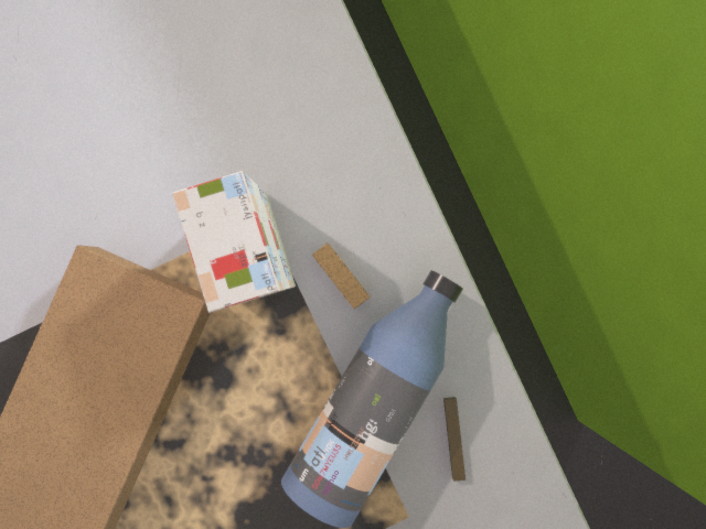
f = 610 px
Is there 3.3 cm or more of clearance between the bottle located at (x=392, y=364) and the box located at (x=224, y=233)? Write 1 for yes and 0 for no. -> 1
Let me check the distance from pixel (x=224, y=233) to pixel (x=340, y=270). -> 13.4 cm
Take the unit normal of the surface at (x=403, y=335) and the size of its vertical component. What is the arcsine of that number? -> 56 deg
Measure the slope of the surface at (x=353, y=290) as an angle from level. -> 0 deg
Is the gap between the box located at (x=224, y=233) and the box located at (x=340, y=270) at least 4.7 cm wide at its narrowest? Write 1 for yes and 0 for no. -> 0
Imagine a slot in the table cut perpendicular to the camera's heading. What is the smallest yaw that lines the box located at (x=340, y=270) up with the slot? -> 52 deg
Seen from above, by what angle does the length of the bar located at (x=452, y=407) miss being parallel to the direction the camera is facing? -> 6 deg
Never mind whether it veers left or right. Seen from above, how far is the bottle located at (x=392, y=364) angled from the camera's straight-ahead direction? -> 30 deg
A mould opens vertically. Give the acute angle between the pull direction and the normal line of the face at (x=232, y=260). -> 0 deg
